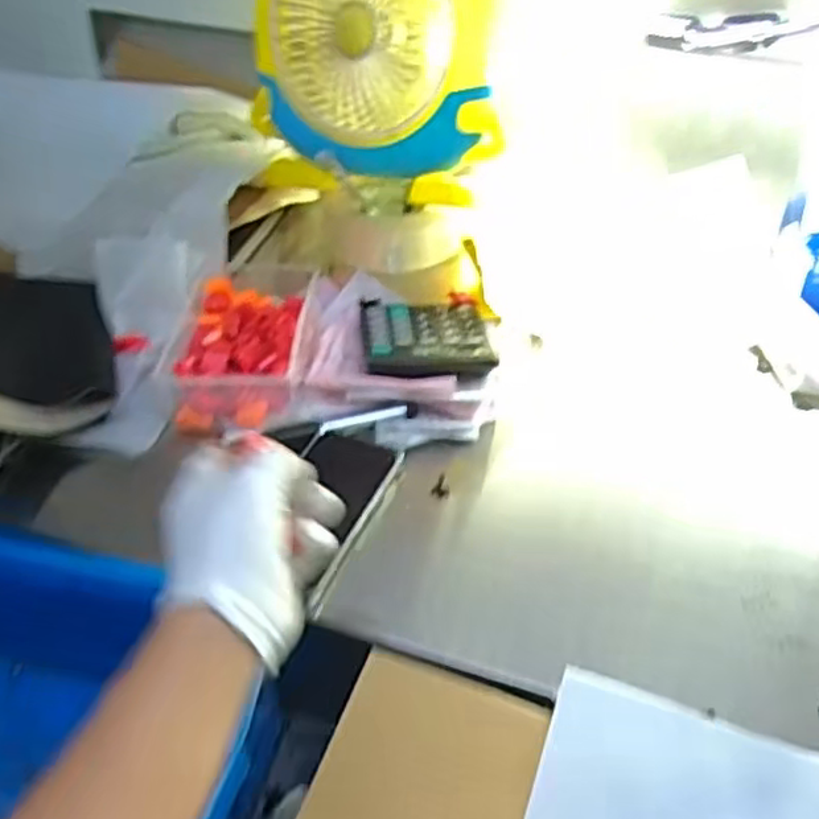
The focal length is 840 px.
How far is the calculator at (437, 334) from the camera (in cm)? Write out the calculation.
Endpoints: (361, 338), (490, 338)
Physical span ≈ 12.1 cm
Span in the image = 490 − 361 = 129 px
Distance from the camera = focal length × physical span ÷ span in the image = 840 × 12.1 ÷ 129 = 78.8 cm
